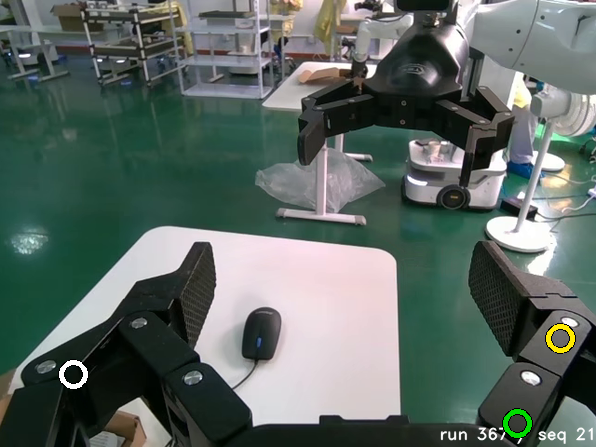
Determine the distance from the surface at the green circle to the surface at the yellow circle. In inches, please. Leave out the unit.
1.3
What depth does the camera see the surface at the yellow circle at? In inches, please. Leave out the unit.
3.7
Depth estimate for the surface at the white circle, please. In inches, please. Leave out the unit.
3.7
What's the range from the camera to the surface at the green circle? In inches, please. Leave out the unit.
2.8
